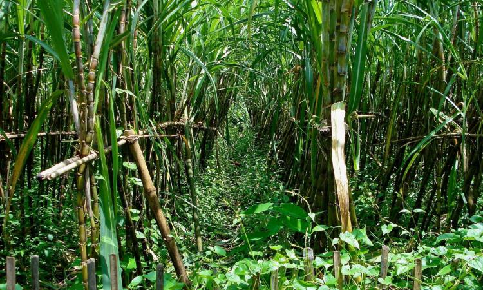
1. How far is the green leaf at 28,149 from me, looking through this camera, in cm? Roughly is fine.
425
